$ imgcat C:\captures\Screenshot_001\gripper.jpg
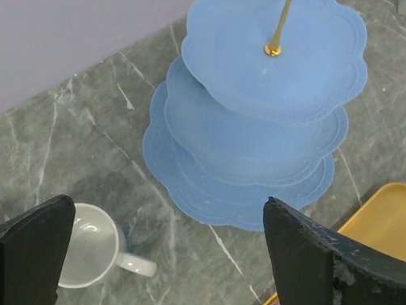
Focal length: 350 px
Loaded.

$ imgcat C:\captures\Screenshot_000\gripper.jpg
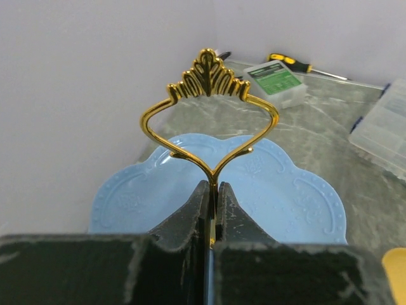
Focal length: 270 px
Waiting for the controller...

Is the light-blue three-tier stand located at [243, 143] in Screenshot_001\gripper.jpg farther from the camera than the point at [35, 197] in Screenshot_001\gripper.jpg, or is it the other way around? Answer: the point at [35, 197] in Screenshot_001\gripper.jpg
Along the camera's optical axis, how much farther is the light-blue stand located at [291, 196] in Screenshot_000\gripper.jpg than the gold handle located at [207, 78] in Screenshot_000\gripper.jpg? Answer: approx. 2.7 inches
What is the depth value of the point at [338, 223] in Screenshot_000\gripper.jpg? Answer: approx. 6.1 inches
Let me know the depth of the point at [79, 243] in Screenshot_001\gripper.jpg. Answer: approx. 15.9 inches
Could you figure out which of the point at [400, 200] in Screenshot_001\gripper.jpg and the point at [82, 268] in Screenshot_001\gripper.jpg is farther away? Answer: the point at [400, 200] in Screenshot_001\gripper.jpg
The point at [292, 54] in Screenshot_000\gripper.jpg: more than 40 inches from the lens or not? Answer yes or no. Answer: no
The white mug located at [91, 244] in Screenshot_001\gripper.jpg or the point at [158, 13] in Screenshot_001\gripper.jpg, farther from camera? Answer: the point at [158, 13] in Screenshot_001\gripper.jpg
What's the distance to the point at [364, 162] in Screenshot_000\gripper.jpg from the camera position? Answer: approx. 16.7 inches
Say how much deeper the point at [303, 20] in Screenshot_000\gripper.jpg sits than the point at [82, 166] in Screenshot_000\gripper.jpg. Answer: approx. 7.2 inches
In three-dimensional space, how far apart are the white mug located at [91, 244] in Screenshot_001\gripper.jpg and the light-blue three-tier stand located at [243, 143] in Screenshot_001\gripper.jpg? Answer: approx. 8.5 inches
